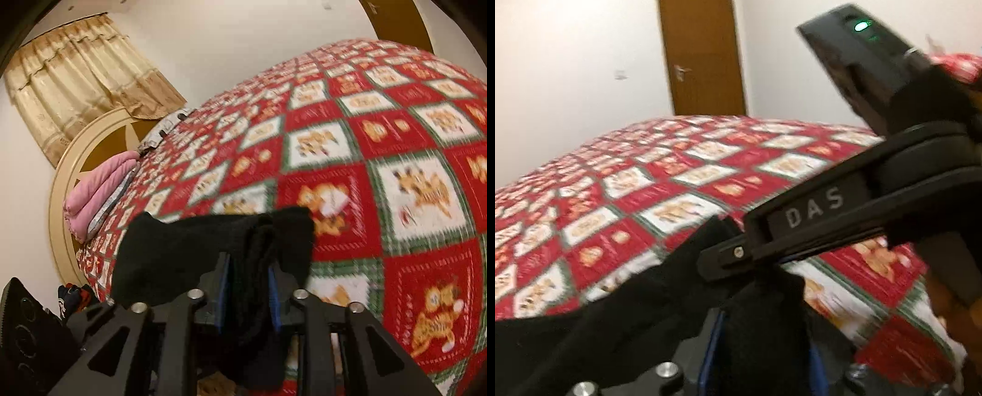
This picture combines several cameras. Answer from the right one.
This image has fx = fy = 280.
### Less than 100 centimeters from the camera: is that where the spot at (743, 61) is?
No

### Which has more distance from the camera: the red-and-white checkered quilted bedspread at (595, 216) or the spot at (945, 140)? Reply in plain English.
Comparing the red-and-white checkered quilted bedspread at (595, 216) and the spot at (945, 140), the more distant object is the red-and-white checkered quilted bedspread at (595, 216).

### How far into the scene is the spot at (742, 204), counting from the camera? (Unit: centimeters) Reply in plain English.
From where the picture was taken, the spot at (742, 204) is about 32.8 centimeters away.

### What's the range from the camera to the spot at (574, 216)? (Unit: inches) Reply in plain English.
Seen from the camera, the spot at (574, 216) lies at a depth of 15.8 inches.

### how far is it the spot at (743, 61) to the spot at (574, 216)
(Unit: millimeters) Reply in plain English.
The distance from the spot at (743, 61) to the spot at (574, 216) is 2945 millimeters.

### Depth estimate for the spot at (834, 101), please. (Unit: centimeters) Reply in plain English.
The camera is separated from the spot at (834, 101) by 216.6 centimeters.

